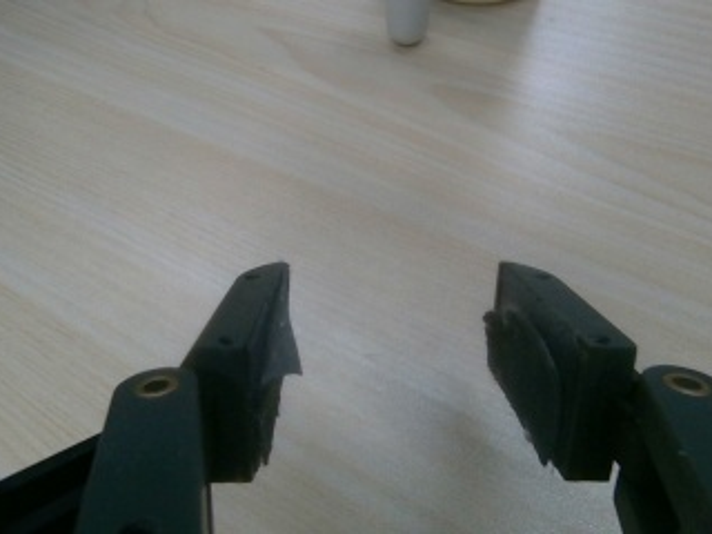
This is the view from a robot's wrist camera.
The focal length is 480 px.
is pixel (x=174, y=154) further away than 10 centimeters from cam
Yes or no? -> Yes
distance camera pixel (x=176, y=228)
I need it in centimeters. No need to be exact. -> 16 centimeters
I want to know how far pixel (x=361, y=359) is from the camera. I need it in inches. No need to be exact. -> 5 inches
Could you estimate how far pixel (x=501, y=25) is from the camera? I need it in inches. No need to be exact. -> 8 inches
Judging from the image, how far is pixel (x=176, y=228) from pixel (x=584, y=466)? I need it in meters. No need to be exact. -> 0.14 meters
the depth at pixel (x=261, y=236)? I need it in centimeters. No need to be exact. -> 16 centimeters
